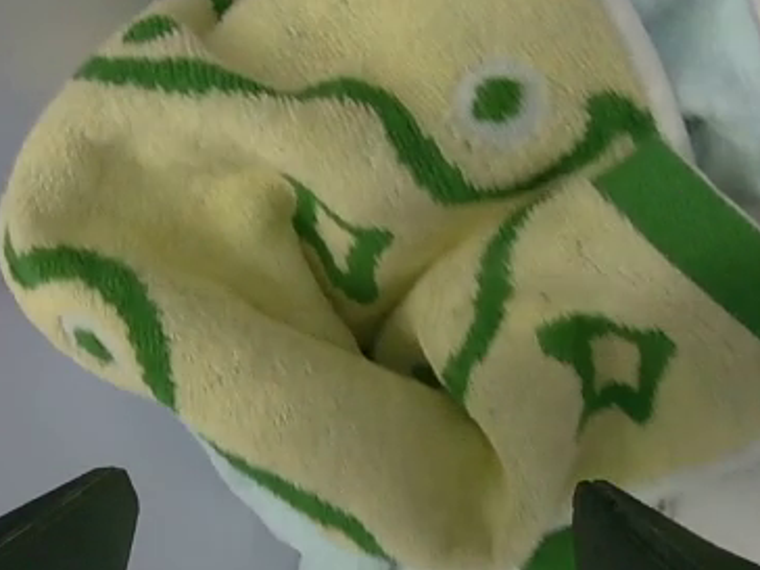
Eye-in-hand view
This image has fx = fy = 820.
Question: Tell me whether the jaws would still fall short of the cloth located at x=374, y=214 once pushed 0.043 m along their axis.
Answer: yes

